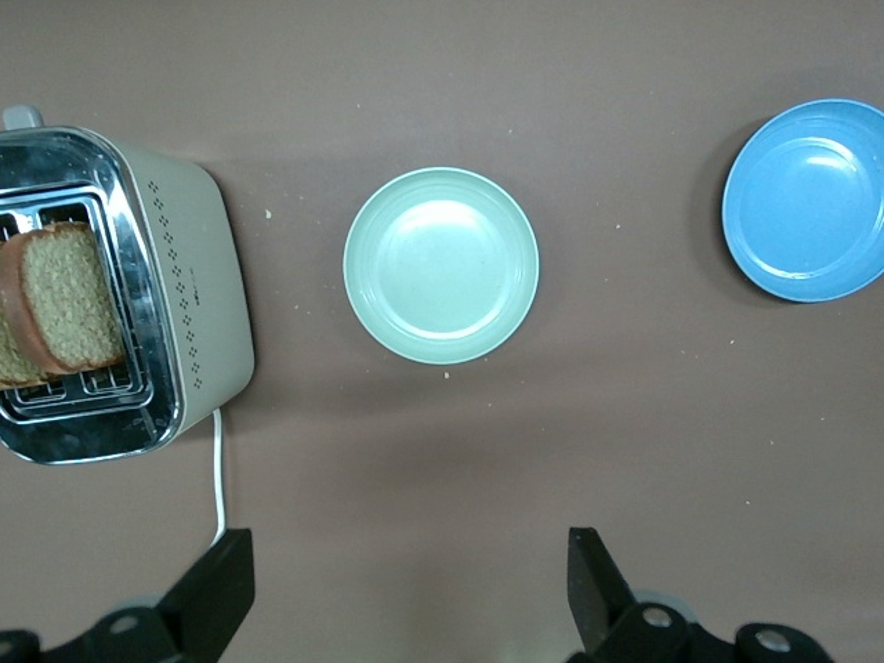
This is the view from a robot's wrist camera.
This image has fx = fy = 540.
(1) The distance from the gripper fingertips to the slice located at (53, 289) is what?
[a] 4.4cm [b] 34.4cm [c] 8.7cm [d] 17.3cm
Solution: [b] 34.4cm
(2) how far r the fingers from the toaster located at (152, 206)
[a] 36.2cm [b] 57.1cm [c] 142.4cm [d] 90.2cm
Solution: [a] 36.2cm
